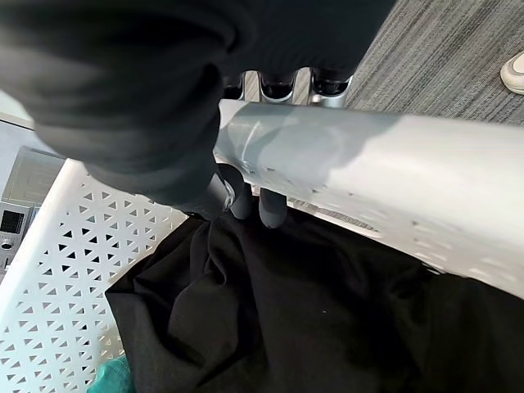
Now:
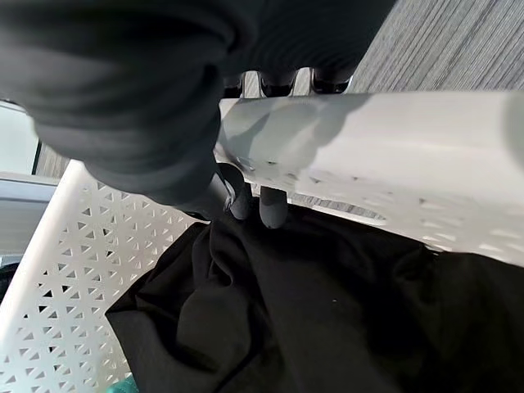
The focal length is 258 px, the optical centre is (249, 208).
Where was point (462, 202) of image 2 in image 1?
moved
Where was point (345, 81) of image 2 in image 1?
on the gripper
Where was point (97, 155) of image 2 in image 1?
on the gripper
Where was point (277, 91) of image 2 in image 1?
on the gripper
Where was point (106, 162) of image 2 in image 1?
on the gripper
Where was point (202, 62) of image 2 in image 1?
on the gripper
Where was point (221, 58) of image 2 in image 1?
on the gripper
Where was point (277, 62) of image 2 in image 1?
on the gripper
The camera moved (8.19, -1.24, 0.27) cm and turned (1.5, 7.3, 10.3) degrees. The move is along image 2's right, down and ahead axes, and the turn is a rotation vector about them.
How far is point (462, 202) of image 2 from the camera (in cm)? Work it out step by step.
Same point in image 1: it moved, so can't triangulate
Depth by eye ≈ 6.1 cm
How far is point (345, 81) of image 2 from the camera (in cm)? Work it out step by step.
Same point in image 1: it moves with the camera, so can't triangulate
Depth by eye ≈ 9.6 cm
